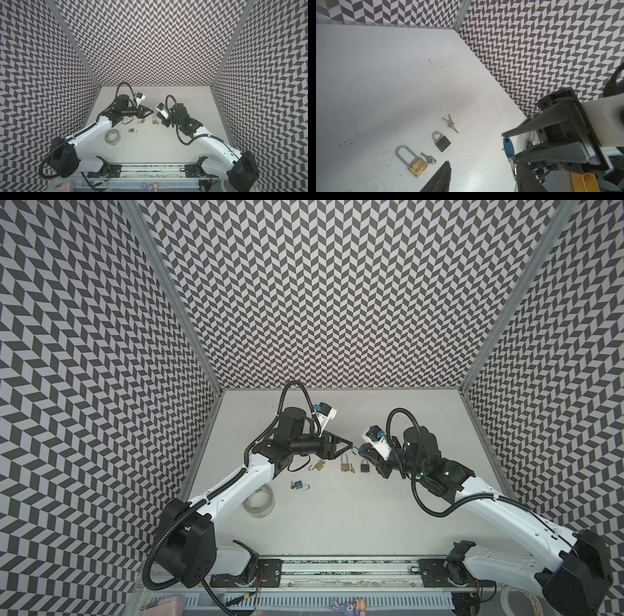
Prompt: quick check: the dark padlock at x=443, y=142 left or right of the tool tip
Response: left

Prompt: In the approach direction, what's the distance between the fingertips and the dark padlock at x=443, y=142, in mm?
Response: 162mm

